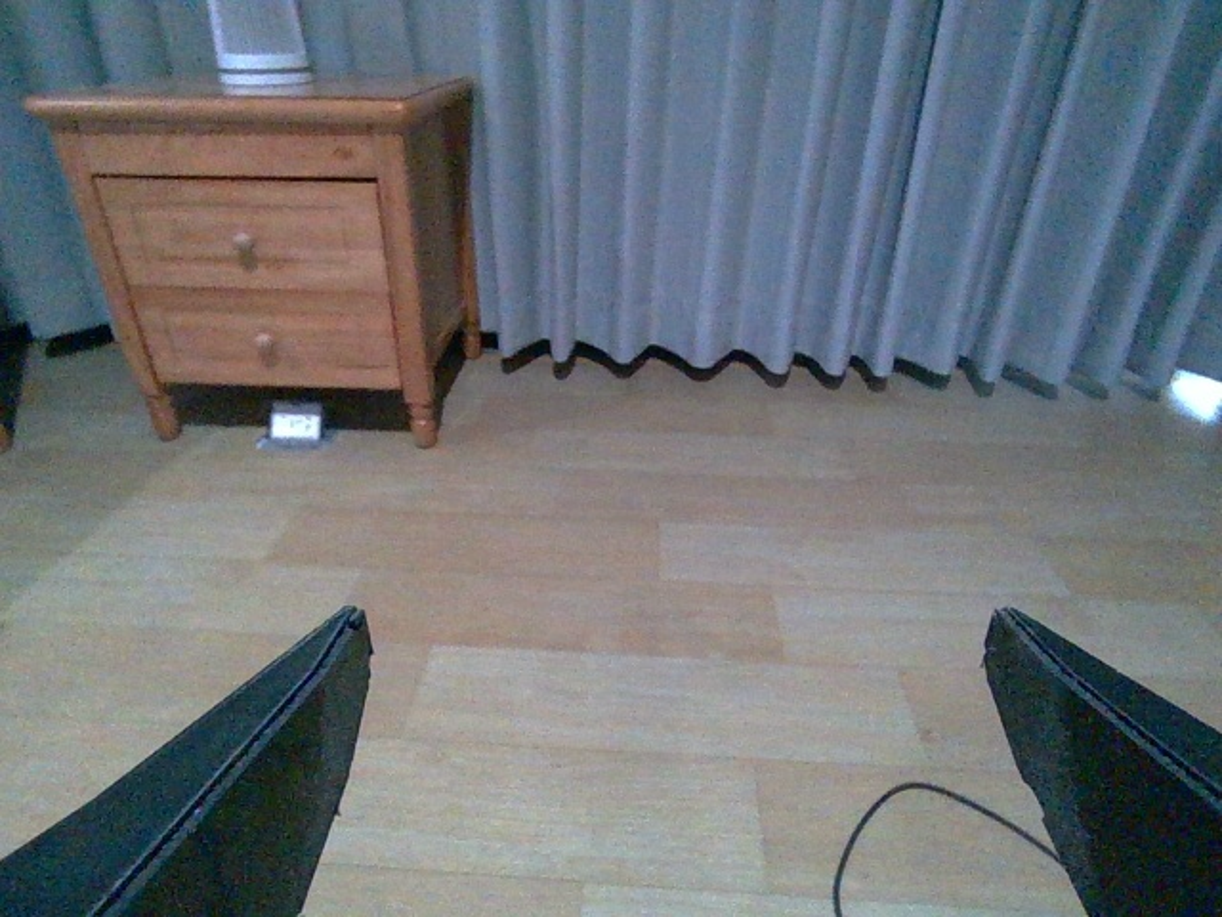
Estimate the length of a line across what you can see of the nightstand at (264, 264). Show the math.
Physical span ≈ 54.8 cm
Edges: (98, 267), (472, 262)
Apparent span = √((472 - 98)² + (267 - 262)²) = 374 px
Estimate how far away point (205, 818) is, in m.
0.066
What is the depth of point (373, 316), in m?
1.051
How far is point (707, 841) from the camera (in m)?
0.650
